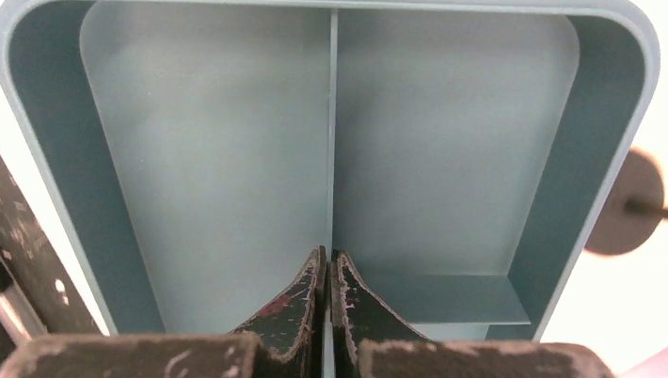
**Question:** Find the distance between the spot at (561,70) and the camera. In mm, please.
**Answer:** 122 mm

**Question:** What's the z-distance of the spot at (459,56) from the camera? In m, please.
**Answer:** 0.122 m

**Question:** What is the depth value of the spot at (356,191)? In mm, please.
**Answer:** 145 mm

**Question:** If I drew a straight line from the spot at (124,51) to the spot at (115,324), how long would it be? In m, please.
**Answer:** 0.091 m

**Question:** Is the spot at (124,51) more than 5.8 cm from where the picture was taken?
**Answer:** yes

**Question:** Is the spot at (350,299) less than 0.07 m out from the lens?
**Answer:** no

